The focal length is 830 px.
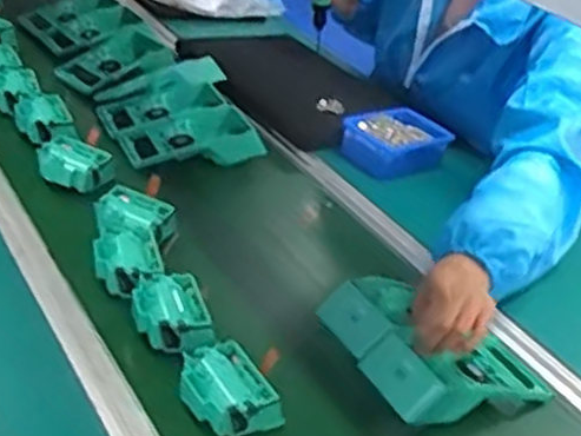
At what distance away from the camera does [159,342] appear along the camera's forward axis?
750mm

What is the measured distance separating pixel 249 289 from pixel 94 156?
0.272 meters

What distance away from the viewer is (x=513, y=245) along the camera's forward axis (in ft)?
2.838

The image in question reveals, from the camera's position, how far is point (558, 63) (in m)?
1.051

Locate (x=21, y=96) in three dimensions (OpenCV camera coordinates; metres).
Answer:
(-0.347, -0.158, 1.039)

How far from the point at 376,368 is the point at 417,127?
0.507 m

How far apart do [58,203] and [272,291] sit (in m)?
0.314

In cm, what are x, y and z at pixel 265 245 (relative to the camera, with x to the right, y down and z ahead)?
(-3.3, 3.5, 106.7)

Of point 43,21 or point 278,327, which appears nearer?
point 278,327

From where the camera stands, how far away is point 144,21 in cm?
132.3

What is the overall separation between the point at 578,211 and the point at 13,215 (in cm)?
62.6

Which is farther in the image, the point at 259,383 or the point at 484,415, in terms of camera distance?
the point at 484,415

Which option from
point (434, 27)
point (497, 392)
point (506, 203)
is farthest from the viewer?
point (434, 27)

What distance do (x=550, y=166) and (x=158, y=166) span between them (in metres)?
0.452

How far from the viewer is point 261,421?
2.286 feet

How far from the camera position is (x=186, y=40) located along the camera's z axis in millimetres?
1340

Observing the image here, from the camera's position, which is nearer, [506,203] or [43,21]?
[506,203]

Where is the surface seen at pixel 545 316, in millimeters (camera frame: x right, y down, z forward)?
(377, 147, 1319)

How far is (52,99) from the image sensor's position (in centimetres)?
103.6

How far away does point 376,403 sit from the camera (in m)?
0.776

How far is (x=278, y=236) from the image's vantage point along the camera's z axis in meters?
1.069

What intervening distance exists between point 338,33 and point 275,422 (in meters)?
0.796

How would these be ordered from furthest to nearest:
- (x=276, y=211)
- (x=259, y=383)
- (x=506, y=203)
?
(x=276, y=211) > (x=506, y=203) > (x=259, y=383)
